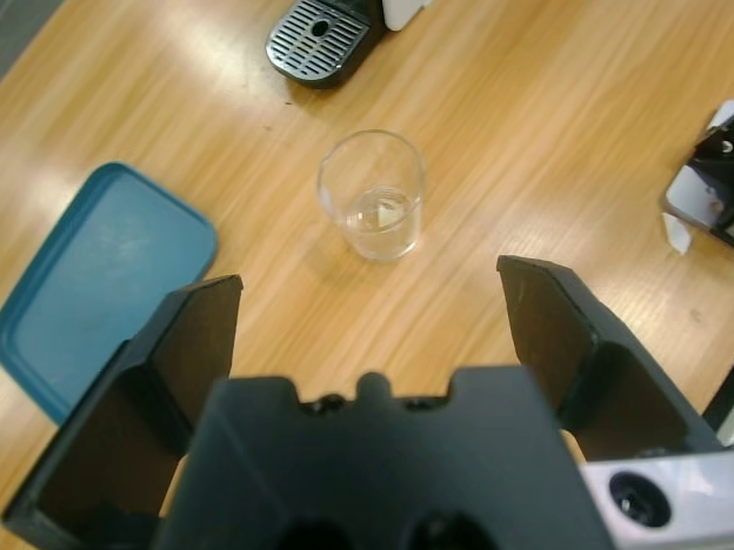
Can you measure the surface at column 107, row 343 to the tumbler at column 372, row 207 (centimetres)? Around 28.3 centimetres, point to point.
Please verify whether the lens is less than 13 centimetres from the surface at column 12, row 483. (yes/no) No
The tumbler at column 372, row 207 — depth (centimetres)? Around 32.0 centimetres.
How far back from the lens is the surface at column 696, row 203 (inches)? Roughly 10.5 inches.
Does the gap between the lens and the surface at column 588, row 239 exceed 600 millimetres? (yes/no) No
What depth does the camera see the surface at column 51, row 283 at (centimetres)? 35.7 centimetres, roughly.
